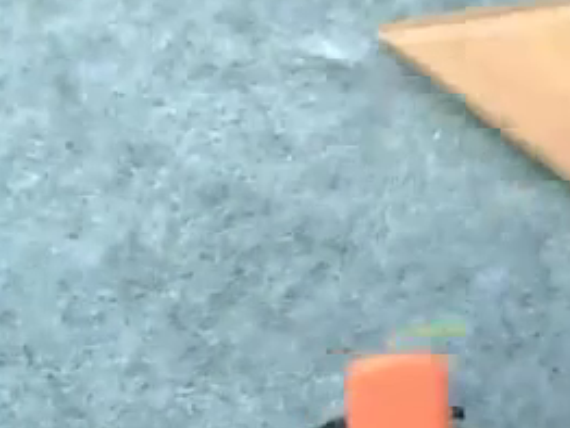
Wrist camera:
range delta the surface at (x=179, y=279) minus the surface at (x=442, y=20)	2.2 centimeters
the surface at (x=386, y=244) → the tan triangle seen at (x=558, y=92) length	3.3 centimeters
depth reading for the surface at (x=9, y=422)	15.6 centimeters
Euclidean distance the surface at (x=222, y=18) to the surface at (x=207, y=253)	3.2 centimeters
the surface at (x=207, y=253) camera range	14.1 centimeters
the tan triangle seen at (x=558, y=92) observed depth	11.8 centimeters
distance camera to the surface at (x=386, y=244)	13.7 centimeters
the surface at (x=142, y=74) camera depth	13.3 centimeters
